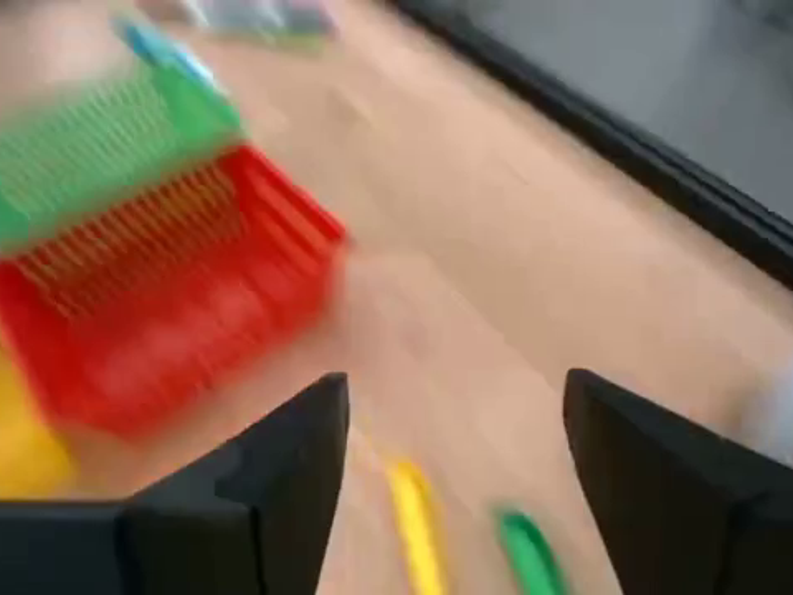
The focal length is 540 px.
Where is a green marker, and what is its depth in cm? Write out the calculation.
Location: (531, 554)
Endpoints: (509, 562), (549, 545)
Span in the image = √((549 - 509)² + (562 - 545)²) = 43 px
Physical span ≈ 1.8 cm
Depth = focal length × physical span / span in the image = 540 × 1.8 / 43 = 22.6 cm
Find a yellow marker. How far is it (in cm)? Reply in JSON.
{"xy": [415, 521], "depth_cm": 23.2}
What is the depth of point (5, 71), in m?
0.454
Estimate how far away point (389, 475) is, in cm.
25.1
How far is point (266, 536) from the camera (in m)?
0.061
